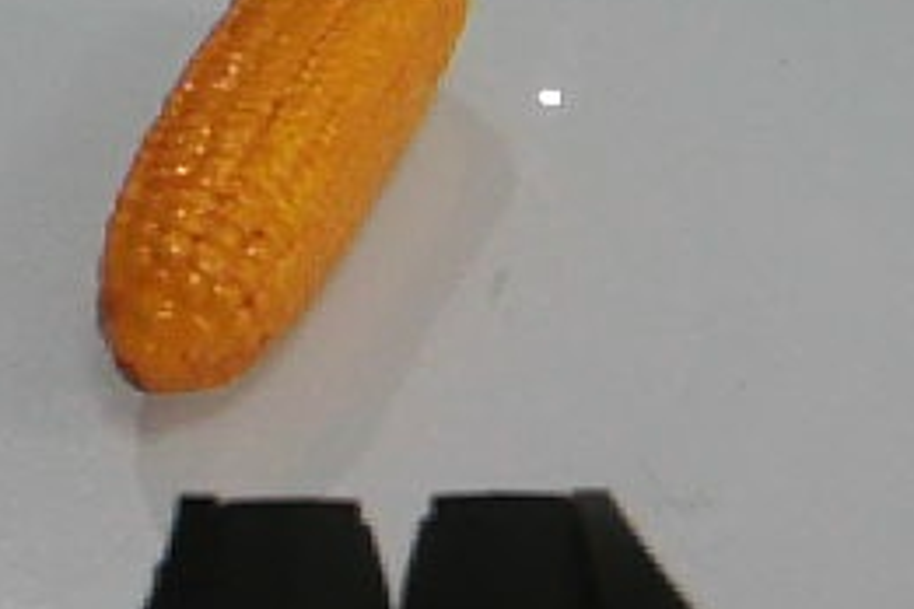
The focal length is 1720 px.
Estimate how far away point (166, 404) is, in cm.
32.4
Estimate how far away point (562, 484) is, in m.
0.309
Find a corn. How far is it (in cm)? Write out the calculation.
Position in the image: (281, 141)
Edge pixels: (173, 87), (373, 209)
Size in the image = sqrt((373 - 173)^2 + (209 - 87)^2) = 234 px
Real size ≈ 4.6 cm
Depth = focal length * real size / size in the image = 1720 * 4.6 / 234 = 33.8 cm
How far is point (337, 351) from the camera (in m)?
0.335
